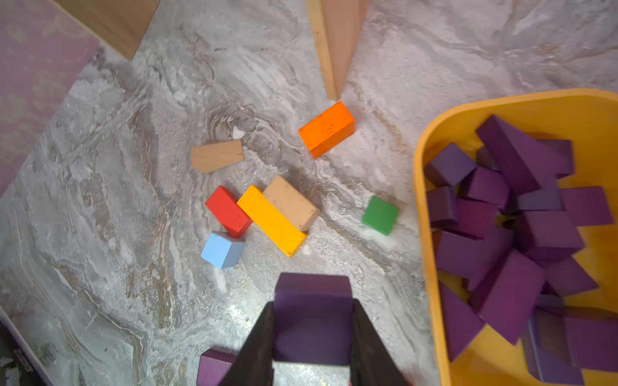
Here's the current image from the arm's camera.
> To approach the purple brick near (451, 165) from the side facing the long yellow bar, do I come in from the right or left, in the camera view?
Left
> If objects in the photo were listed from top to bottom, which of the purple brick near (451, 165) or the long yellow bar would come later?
The long yellow bar
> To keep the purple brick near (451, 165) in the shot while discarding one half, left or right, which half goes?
Left
